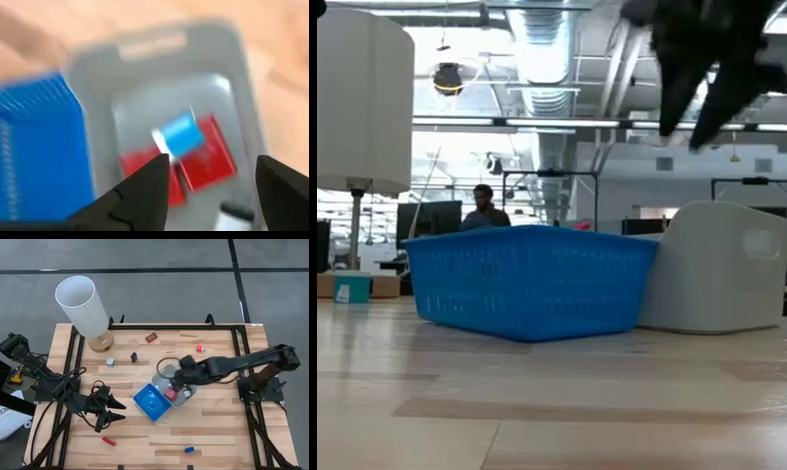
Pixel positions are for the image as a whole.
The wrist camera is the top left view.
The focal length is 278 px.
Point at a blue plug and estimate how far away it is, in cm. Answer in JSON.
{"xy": [180, 132], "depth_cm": 21.7}
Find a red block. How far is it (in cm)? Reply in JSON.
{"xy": [205, 162], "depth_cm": 24.1}
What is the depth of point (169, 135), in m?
0.22
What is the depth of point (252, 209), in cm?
25.6
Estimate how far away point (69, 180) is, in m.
0.28
